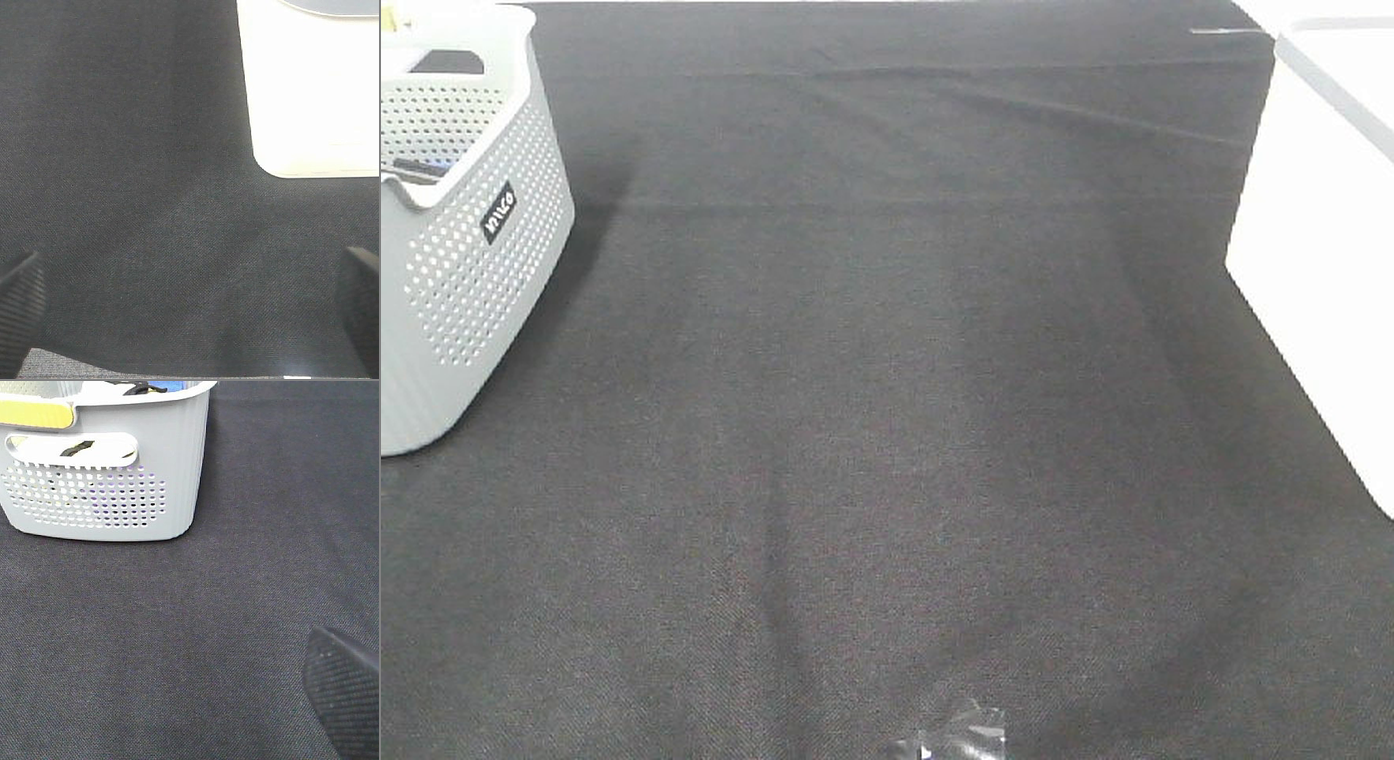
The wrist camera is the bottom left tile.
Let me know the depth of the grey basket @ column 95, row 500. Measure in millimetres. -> 399 mm
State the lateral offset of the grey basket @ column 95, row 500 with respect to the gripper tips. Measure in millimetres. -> 51 mm left
